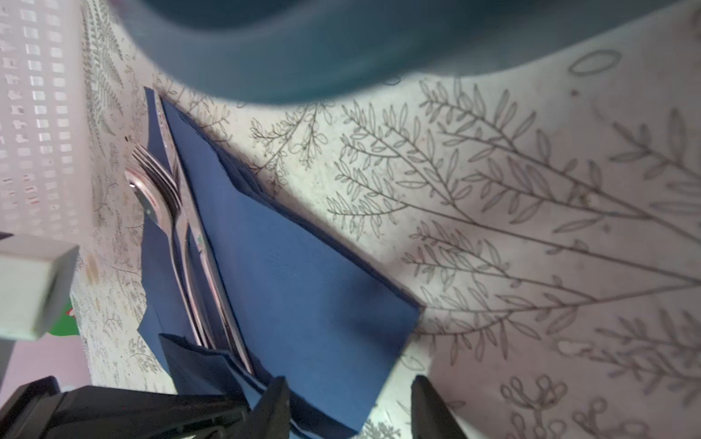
From the viewpoint of this photo, the surface at 94,317 is 427 mm away.
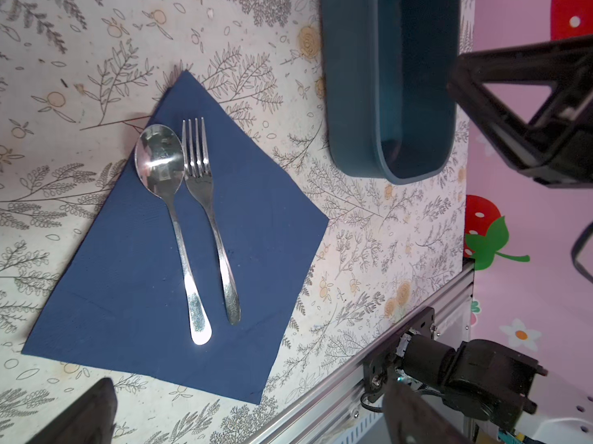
From the viewpoint of this photo, the surface at 53,14 is 141 mm away.
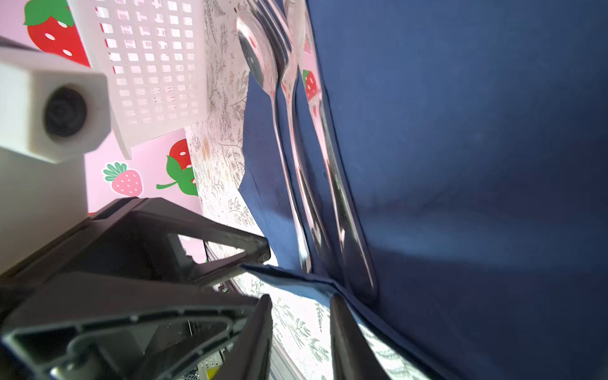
From the viewpoint of this photo, the surface at 219,45 is 219 mm away.
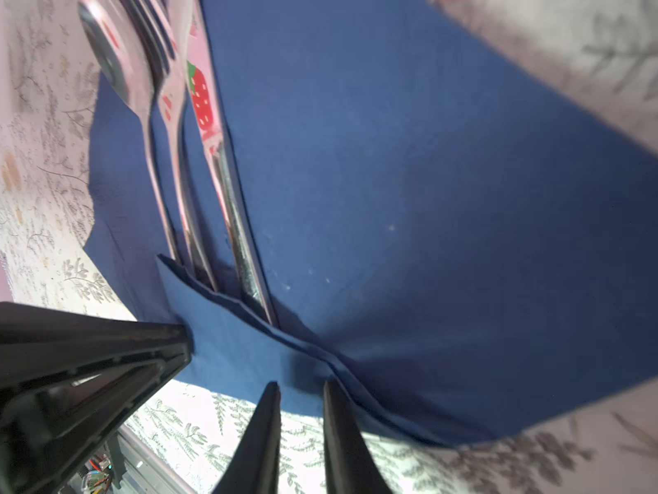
From the viewpoint of this photo, the surface at 265,439 is 68 mm away.
